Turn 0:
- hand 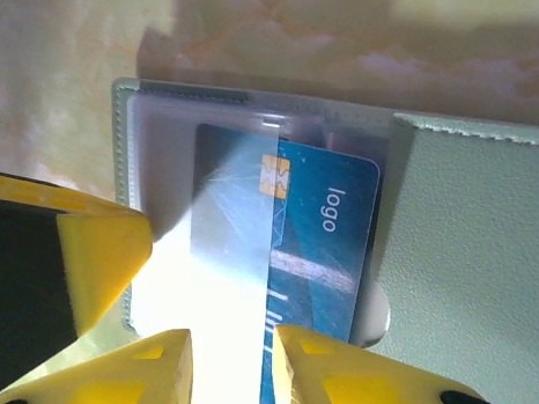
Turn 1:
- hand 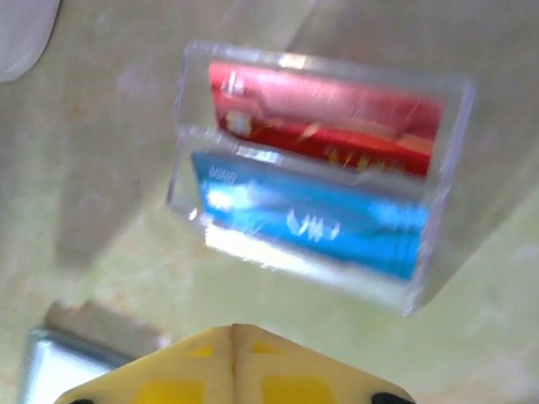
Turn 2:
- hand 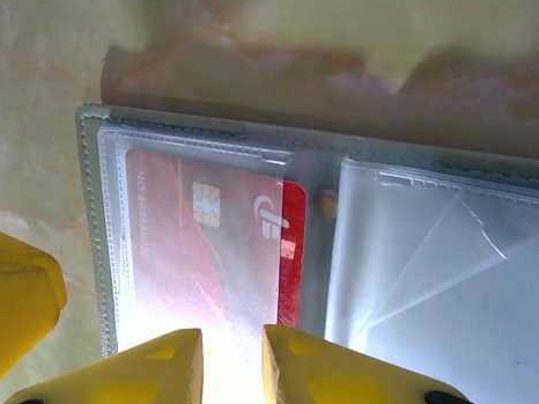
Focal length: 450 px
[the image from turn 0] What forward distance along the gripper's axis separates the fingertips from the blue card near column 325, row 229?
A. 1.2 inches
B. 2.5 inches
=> A
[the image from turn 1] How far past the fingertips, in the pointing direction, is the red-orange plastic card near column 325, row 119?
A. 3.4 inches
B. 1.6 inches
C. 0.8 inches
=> A
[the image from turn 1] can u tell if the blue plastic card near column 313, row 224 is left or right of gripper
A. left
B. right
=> B
